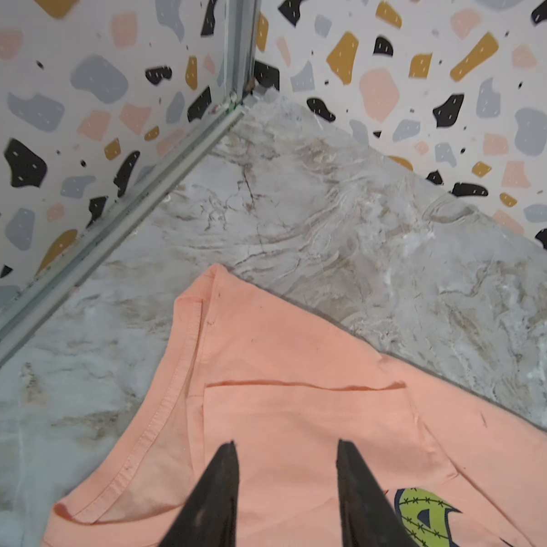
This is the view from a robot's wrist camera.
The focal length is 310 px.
1. Report the distance the cloth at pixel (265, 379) lies ahead of the fingertips along the gripper's heading.
About 154 mm.
2. Is the cloth positioned to the left or right of the gripper in this frame?
Left.
